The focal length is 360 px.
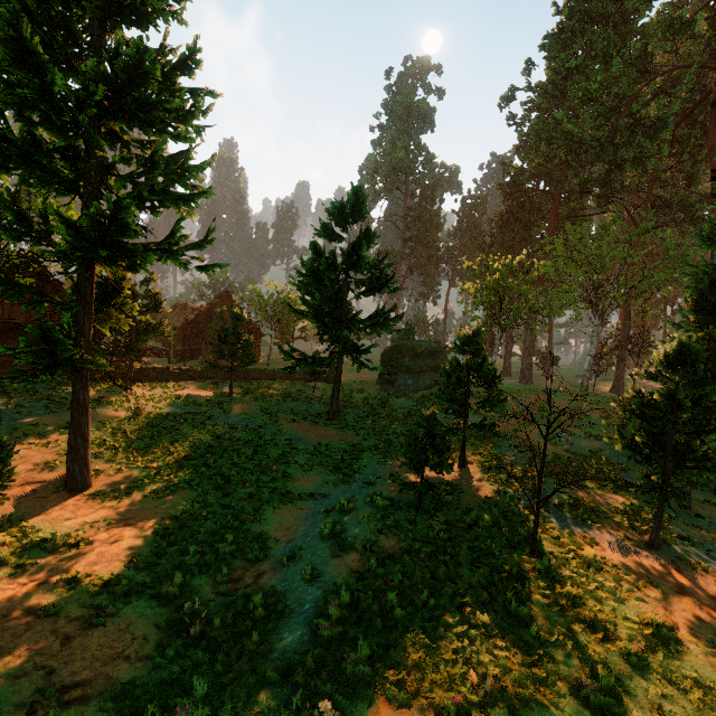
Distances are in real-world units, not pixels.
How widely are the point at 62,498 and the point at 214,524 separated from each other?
5367mm

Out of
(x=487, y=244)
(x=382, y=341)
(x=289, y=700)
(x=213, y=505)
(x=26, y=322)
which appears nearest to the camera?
(x=289, y=700)

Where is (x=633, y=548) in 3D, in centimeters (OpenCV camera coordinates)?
(809, 560, 1051)

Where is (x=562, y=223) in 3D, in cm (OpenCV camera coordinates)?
(2356, -1556, 4131)

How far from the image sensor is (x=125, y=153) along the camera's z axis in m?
11.8

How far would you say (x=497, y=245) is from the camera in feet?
143

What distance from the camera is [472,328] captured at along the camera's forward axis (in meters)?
14.9

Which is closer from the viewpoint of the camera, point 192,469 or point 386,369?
point 192,469

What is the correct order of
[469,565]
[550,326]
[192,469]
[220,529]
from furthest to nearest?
[550,326] → [192,469] → [220,529] → [469,565]

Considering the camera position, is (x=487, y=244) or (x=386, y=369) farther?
(x=487, y=244)

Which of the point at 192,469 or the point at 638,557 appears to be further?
the point at 192,469

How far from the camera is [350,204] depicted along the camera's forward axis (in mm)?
20312

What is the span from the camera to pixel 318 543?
1072 cm

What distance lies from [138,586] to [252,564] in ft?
9.23

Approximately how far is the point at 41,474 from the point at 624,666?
17901 mm

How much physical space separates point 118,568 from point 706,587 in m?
15.2

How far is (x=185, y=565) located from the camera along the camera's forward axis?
32.6ft

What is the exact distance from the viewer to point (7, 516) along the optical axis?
435 inches

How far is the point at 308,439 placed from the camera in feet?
65.7

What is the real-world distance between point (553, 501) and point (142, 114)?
1847cm

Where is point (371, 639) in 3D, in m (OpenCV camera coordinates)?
(0.28, 5.58, 7.11)

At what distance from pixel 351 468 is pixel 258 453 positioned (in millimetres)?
4713

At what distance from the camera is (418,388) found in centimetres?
3058
